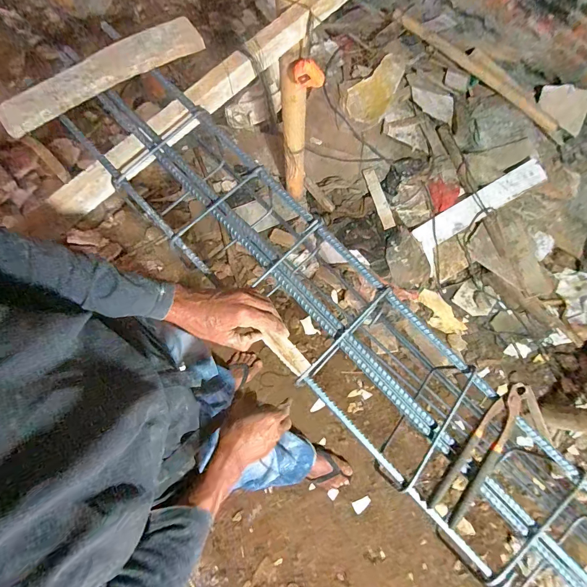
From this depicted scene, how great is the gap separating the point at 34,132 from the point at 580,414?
5.211 feet

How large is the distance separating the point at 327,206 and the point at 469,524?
1209 millimetres

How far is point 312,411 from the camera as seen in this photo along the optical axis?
1243 millimetres

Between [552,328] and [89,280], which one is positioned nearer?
[89,280]

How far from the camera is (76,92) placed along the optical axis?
1.954 feet

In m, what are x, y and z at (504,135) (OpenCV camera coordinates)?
(0.872, -0.655, 1.417)

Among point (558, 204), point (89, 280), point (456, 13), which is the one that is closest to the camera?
point (89, 280)

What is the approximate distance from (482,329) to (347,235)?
0.64 meters

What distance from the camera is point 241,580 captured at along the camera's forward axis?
1086 millimetres

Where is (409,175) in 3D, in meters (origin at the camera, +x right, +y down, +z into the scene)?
(0.460, -0.465, 1.355)

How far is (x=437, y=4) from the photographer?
1.61m

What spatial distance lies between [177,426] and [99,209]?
1339mm

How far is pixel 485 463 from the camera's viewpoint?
47.6cm

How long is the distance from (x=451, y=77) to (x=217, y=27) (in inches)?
46.95

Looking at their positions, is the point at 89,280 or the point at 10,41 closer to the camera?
the point at 89,280

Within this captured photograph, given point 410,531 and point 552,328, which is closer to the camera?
point 410,531

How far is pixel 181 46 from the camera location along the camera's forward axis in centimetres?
60.7

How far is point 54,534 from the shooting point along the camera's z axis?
8.83 inches

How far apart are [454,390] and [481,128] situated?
3.458ft

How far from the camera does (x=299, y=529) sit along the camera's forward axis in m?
1.12

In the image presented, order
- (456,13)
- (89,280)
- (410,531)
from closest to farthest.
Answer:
(89,280), (410,531), (456,13)

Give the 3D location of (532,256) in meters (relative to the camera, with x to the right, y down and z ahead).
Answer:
(0.937, -0.144, 1.341)

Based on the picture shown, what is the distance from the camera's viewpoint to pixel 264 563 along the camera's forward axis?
43.08 inches
